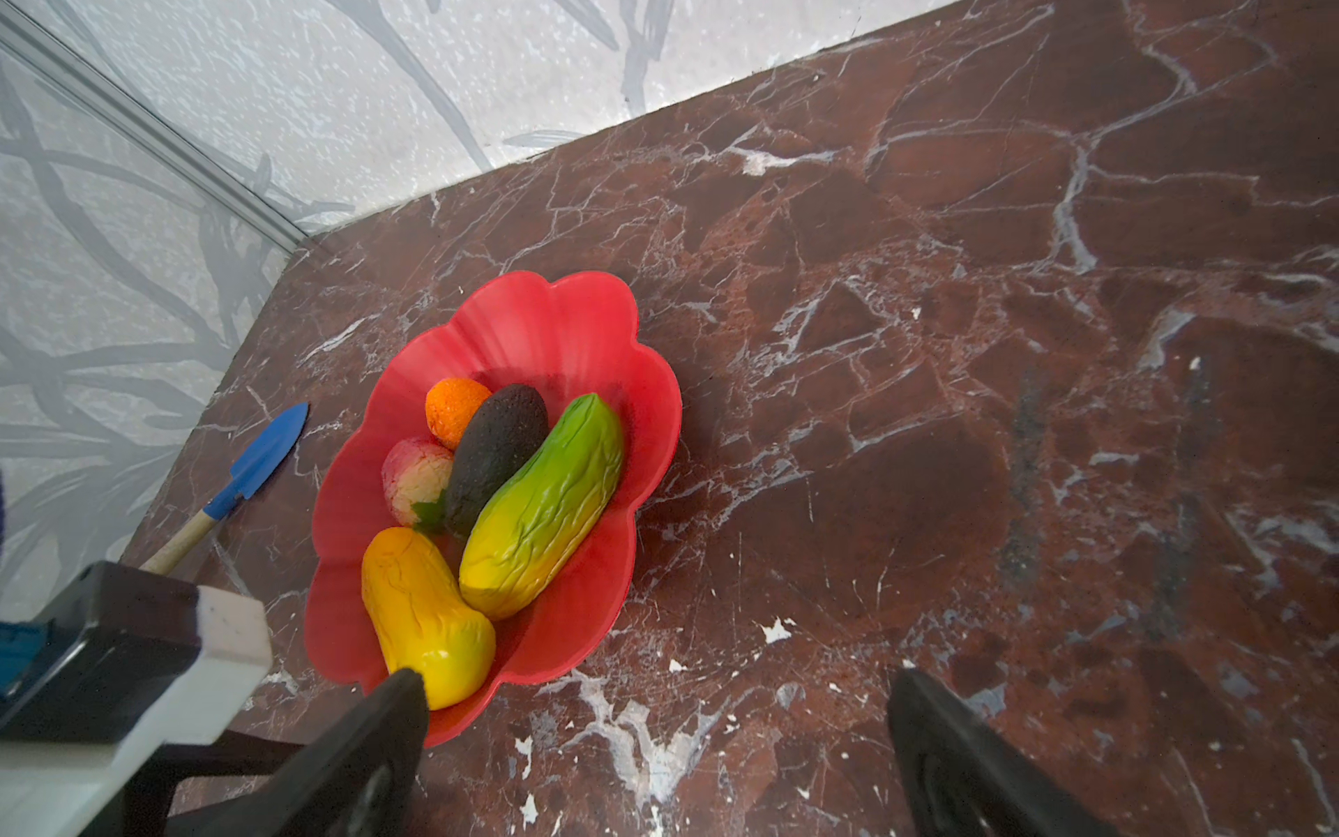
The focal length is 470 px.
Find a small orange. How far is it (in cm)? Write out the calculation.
Position in the image: (457, 396)
Endpoints: (433, 434), (468, 380)
Span in the image = √((468 - 433)² + (434 - 380)²) = 64 px
Real span ≈ 4.1 cm
Distance from the camera = focal length · real span / span in the image = 470 · 4.1 / 64 = 30.1 cm
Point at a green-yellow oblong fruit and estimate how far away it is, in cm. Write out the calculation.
Position in the image: (541, 513)
Endpoints: (509, 480), (582, 539)
Span in the image = √((582 - 509)² + (539 - 480)²) = 94 px
Real span ≈ 4.8 cm
Distance from the camera = focal length · real span / span in the image = 470 · 4.8 / 94 = 24.0 cm
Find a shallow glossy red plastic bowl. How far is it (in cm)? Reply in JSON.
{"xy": [532, 333], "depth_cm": 32.7}
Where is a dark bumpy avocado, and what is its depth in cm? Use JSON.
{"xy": [509, 425], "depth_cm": 27.4}
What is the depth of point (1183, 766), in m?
0.148
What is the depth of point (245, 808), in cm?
6.3
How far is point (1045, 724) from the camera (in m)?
0.164
